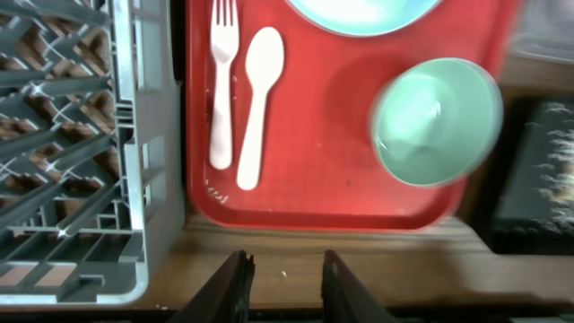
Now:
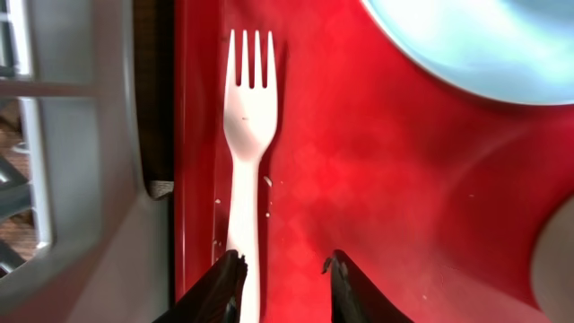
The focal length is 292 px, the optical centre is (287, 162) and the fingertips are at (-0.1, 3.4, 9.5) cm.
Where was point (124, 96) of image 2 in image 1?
[166, 17]
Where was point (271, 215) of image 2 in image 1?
[236, 98]
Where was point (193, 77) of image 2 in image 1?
[195, 19]
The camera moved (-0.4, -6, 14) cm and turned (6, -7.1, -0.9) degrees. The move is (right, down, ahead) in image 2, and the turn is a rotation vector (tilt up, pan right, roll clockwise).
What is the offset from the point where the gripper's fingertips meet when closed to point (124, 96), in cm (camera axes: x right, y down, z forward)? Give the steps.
In image 1: (166, 17)
Lens distortion: small
Corrected for the turn = (166, 17) rotated by (-6, 7.1, 0.9) degrees = (213, 57)
Parallax in x = 213 - 124 = 89 px
Pixels from centre = 213 - 287 = -74 px
Depth = (focal length × move right - pixels from centre × move ahead) / parallax = (292 × (-0.4) - (-74) × 14) / 89 = (-116.8 - (-1036)) / 89 = 919.2 / 89 = 10.3 cm
Right of the camera = (x - centre x) × depth / focal length = (124 - 287) × 10.3 / 292 = -5.7 cm
Down from the camera = (y - centre y) × depth / focal length = (96 - 162) × 10.3 / 292 = -2.3 cm
From the fingertips = (right, down, depth) - fingertips = (-5.7, -2.3, 10.3) - (-0.1, 3.4, 9.5) = (-5.6, -5.7, 0.8) cm
Between the fingers? no
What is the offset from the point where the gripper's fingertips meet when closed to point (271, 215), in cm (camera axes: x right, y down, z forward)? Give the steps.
In image 1: (236, 98)
Lens distortion: small
Corrected for the turn = (236, 98) rotated by (-6, 7.1, 0.9) degrees = (274, 130)
Parallax in y = 130 - 215 = -85 px
Pixels from centre = 130 - 162 = -32 px
Depth = (focal length × move down - pixels from centre × move ahead) / parallax = (292 × (-6) - (-32) × 14) / (-85) = (-1752 - (-448)) / (-85) = -1304 / (-85) = 15.3 cm
Right of the camera = (x - centre x) × depth / focal length = (271 - 287) × 15.3 / 292 = -0.8 cm
Down from the camera = (y - centre y) × depth / focal length = (215 - 162) × 15.3 / 292 = 2.8 cm
From the fingertips = (right, down, depth) - fingertips = (-0.8, 2.8, 15.3) - (-0.1, 3.4, 9.5) = (-0.7, -0.6, 5.8) cm
Between the fingers? no
